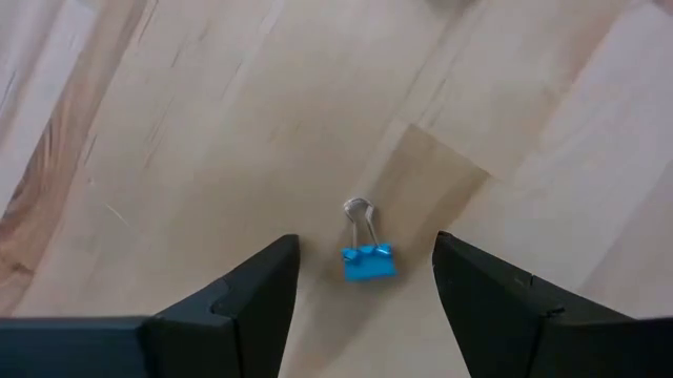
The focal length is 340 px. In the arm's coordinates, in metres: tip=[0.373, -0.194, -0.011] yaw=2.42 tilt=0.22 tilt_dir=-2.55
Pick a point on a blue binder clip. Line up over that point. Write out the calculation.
Blue binder clip: pixel (367, 255)
Where the gripper would land: (370, 251)
Gap right in the image ≈ -0.001 m
Gap up in the image ≈ -0.001 m
Image right, in the arm's axes = (cos(yaw), sin(yaw)) = (cos(2.42), sin(2.42)) = (-0.751, 0.661)
Image up, in the arm's axes = (-sin(yaw), cos(yaw)) = (-0.661, -0.751)
Move = gap right · image right + gap up · image up = -0.001 · (-0.751, 0.661) + (-0.001) · (-0.661, -0.751) = (0.001, 0.000) m
Target = tip + move = (0.373, -0.194) + (0.001, 0.000) = (0.374, -0.194) m
Length of the move = √(0.001² + 0.000²) = 0.001 m
Already lined up (within 0.02 m)? 0.001 < 0.02, so yes
